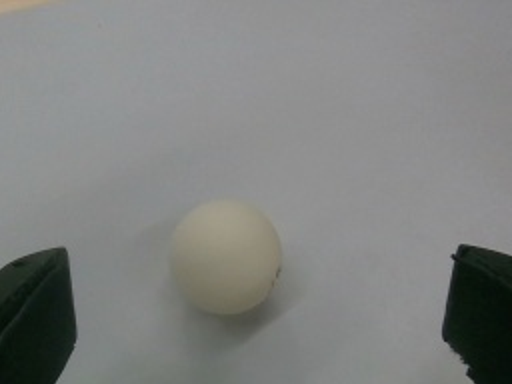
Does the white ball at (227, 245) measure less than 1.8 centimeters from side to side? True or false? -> false
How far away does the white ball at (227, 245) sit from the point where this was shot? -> 13.8 centimeters
